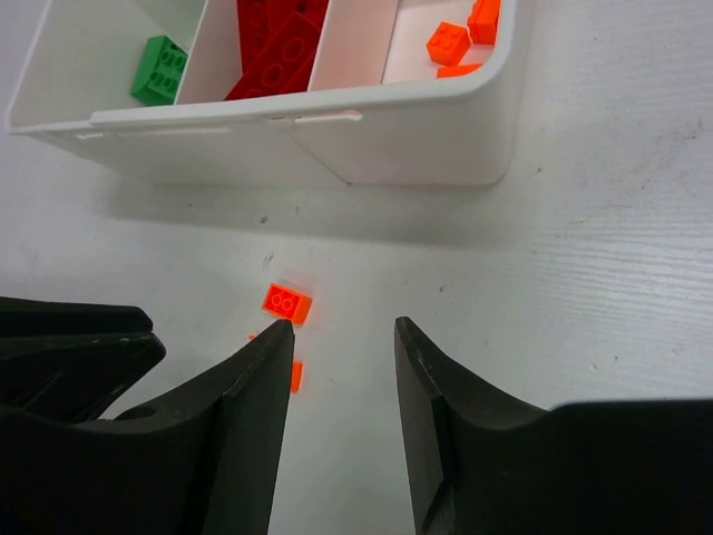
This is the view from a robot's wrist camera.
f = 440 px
Q1. Which way does the green lego seen at (162, 66) slide in the picture if it's pulled away from the small orange plastic brick seen at (449, 44), right or left?
A1. left

Q2. Relative to the green lego seen at (162, 66), is the camera's pointing error a rightward one?
A2. yes

Q3. From the camera's point of view, which way should the gripper move to reach the small orange plastic brick seen at (449, 44), left or right?
A3. right

